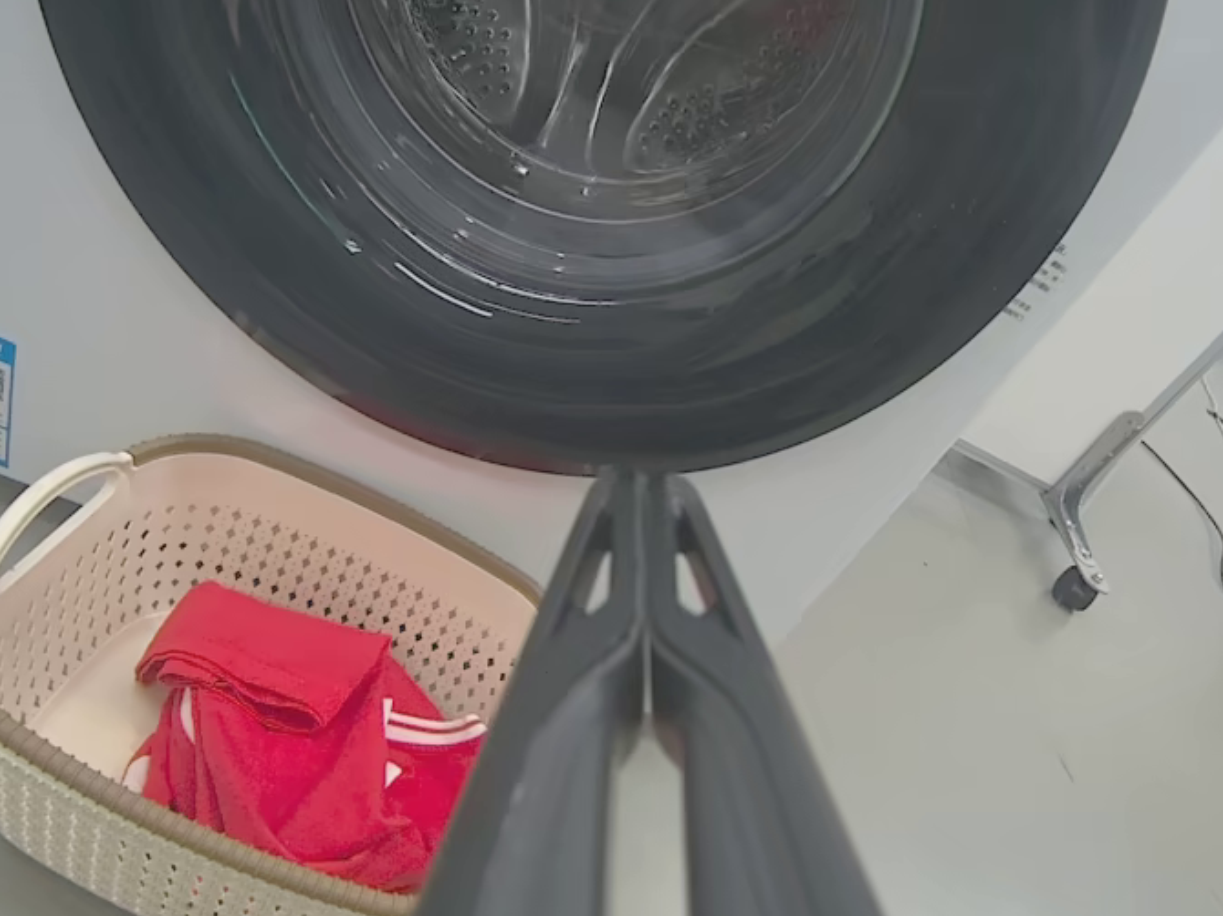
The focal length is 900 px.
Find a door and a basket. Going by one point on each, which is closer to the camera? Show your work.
Door: pixel (590, 68), depth ≈ 44.0 cm
Basket: pixel (59, 778), depth ≈ 34.1 cm
Compare the depths: 34.1 < 44.0
Closer: basket
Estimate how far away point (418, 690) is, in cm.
54.3
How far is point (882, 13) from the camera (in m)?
0.388
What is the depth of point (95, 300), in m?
0.486
